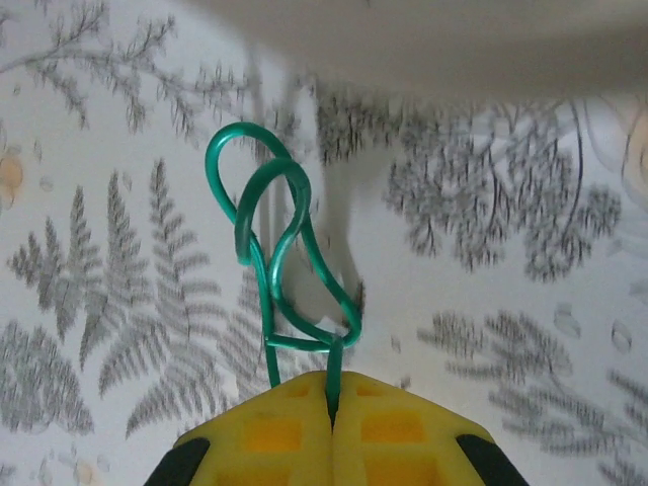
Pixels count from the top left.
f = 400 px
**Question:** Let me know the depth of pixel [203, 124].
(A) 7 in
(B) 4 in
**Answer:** B

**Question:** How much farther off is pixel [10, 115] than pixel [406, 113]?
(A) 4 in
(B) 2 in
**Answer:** B

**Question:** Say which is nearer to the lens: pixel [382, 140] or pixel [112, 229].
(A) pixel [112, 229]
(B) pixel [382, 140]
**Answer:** B

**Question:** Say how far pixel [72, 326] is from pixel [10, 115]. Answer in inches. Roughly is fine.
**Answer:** 3 in

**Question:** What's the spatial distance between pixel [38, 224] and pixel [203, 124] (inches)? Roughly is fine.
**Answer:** 3 in

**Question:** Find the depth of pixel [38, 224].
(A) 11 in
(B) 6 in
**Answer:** B

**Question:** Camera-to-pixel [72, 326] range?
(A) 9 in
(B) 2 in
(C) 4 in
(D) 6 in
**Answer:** D

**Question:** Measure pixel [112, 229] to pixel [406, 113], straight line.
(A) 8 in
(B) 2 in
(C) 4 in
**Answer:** C

